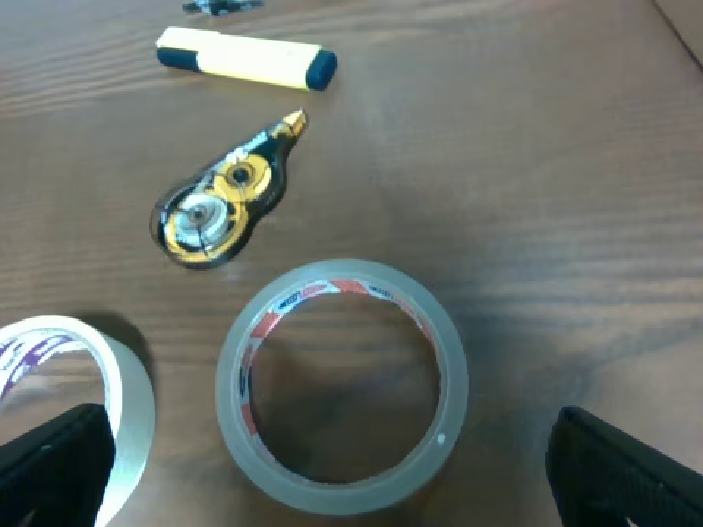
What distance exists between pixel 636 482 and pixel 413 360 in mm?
115

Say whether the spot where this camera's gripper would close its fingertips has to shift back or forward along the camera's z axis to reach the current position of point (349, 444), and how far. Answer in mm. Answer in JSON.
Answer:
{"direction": "forward", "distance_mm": 80}

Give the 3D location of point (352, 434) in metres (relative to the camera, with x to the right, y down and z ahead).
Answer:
(0.000, 0.063, 0.176)

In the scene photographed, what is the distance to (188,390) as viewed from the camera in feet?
0.639

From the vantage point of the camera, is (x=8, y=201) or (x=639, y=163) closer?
(x=639, y=163)

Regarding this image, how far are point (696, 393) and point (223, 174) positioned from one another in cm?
20.9

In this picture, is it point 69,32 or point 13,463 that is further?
point 69,32

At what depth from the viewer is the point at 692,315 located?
176mm

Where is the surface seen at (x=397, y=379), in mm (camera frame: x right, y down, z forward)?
(17, 44, 183)

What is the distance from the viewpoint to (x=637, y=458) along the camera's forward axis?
0.241 feet

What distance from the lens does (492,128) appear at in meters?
0.230

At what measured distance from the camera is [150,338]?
0.686 feet

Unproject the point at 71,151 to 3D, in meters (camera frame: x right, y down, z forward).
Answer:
(-0.170, -0.068, 0.277)

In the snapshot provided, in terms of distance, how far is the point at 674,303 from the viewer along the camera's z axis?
178 mm

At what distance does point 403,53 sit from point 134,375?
0.701ft

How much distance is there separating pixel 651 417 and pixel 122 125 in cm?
29.8

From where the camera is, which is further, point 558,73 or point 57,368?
point 558,73

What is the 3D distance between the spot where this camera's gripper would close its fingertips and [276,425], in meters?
0.095

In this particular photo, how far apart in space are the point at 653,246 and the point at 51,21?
424mm

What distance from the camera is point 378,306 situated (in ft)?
0.649

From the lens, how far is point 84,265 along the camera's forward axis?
235mm

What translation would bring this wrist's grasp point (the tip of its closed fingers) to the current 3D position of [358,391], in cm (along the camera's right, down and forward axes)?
(0.8, 1.5, 8.8)

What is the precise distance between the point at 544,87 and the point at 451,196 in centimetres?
7.7

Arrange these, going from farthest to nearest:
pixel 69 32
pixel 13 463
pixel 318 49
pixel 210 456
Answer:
pixel 69 32, pixel 318 49, pixel 210 456, pixel 13 463

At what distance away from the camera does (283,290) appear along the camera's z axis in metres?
0.196

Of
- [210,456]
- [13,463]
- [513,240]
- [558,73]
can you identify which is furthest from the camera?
[558,73]

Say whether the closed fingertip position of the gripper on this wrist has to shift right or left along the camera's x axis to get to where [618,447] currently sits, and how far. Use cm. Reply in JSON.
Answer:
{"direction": "right", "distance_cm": 4.9}
